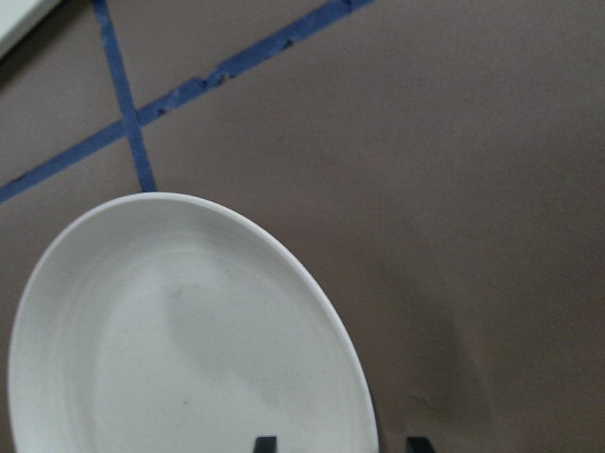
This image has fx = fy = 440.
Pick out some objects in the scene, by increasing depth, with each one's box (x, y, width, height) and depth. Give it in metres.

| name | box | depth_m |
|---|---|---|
| blue tape | [137, 0, 237, 126] | 0.204 |
| white bowl | [9, 193, 369, 260] | 0.225 |
| blue tape | [92, 0, 64, 192] | 0.234 |
| blue tape | [0, 121, 124, 82] | 0.239 |

